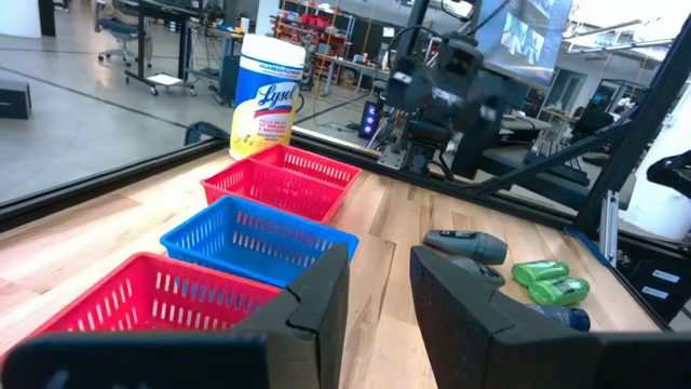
Q: Checking: how far is the grey bottle @ x=466, y=245 from my camera right now?
A: about 50.6 cm
Q: How distant is the surface at x=123, y=141 from the surface at x=65, y=136?
A: about 32.7 cm
Q: How far is the surface at x=481, y=172 from me, looking through this camera?
A: about 106.5 cm
